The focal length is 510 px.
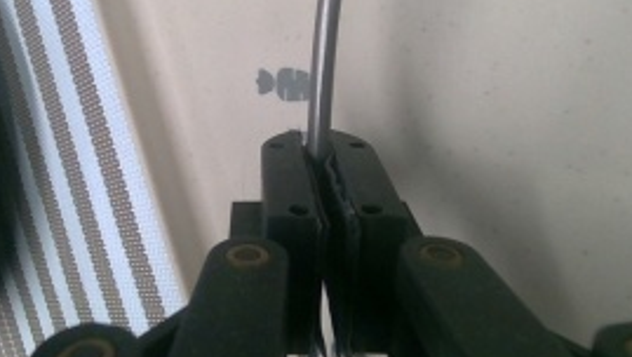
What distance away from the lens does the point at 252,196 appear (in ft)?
0.446

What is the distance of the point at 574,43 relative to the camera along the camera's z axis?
0.301 feet

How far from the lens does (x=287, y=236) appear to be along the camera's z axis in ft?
0.246

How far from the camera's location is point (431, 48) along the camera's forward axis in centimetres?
10.4

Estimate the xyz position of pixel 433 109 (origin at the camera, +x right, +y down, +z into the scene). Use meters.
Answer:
(0.024, -0.014, 0.107)

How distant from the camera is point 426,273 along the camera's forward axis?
0.067 meters

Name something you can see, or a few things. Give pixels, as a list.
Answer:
- handle (332, 15)

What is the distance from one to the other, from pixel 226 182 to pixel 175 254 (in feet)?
0.088

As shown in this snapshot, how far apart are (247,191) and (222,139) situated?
1.6 centimetres

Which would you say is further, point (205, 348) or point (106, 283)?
point (106, 283)

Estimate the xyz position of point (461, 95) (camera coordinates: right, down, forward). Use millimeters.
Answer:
(28, -17, 103)

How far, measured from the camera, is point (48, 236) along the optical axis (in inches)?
7.84

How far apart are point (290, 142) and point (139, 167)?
0.077 m

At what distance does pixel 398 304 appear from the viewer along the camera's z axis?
75mm

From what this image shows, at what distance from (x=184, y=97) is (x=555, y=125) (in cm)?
9.2

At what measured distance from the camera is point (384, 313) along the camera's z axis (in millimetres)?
79

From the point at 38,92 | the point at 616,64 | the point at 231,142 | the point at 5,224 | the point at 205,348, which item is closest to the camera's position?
the point at 205,348

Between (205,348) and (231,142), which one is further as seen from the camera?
(231,142)
